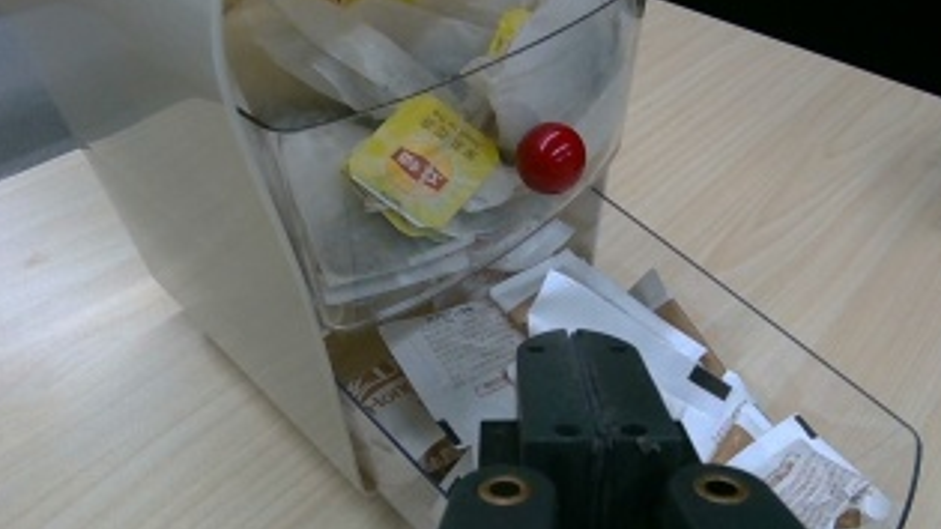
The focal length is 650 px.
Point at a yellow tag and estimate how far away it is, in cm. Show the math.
Location: (425, 162)
Edge pixels: (385, 204), (459, 118)
Span in pixels = √((459 − 385)² + (204 − 118)²) = 113 px
Actual span ≈ 2.8 cm
Depth = focal length × actual span / span in pixels = 650 × 2.8 / 113 = 16.1 cm
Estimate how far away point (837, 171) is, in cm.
39.8
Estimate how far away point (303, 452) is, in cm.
26.3
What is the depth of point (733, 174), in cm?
39.3
